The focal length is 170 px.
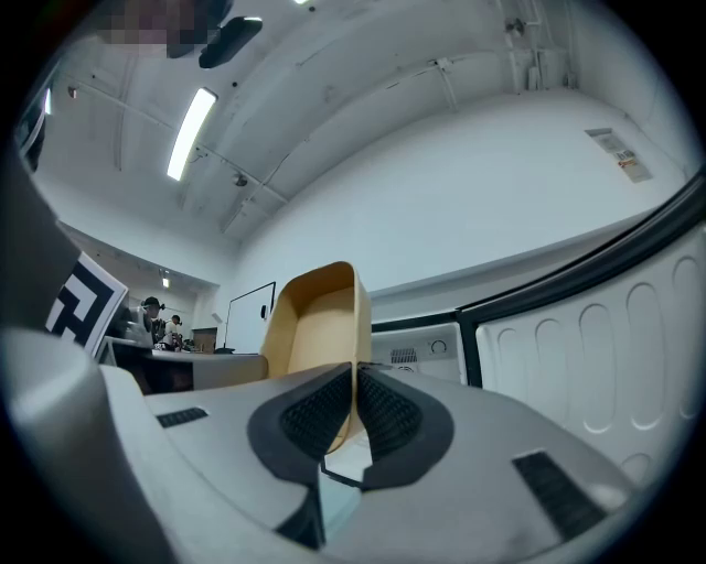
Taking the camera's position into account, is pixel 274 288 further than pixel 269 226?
No

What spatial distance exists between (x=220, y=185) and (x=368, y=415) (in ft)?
10.333

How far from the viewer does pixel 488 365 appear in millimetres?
201

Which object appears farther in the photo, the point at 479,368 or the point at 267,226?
the point at 267,226

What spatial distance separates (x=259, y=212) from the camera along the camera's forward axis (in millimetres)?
2339

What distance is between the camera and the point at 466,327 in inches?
10.06

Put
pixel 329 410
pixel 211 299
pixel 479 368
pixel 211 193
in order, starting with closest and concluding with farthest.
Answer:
pixel 329 410, pixel 479 368, pixel 211 193, pixel 211 299

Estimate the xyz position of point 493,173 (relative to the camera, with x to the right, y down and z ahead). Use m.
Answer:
(0.865, -0.663, 0.748)

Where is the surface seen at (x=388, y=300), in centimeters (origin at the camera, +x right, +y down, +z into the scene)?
(22.3, 13.1, 105.8)

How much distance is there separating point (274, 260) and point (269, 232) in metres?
0.622

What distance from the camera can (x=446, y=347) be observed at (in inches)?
18.44

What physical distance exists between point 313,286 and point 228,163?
8.050 ft

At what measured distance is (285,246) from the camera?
5.854 feet

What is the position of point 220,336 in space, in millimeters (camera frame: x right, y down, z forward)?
(-2357, 997, 2383)

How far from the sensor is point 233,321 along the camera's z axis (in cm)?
178.8

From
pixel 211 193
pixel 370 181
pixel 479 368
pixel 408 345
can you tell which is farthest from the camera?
pixel 211 193

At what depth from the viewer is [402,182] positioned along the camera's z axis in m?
1.123

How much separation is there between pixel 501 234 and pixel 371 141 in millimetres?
1616

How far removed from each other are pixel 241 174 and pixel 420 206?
2.034 m

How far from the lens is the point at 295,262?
1567 millimetres

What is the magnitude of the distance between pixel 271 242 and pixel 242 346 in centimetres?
130.6

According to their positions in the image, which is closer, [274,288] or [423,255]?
[423,255]

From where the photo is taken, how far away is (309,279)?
0.189 meters
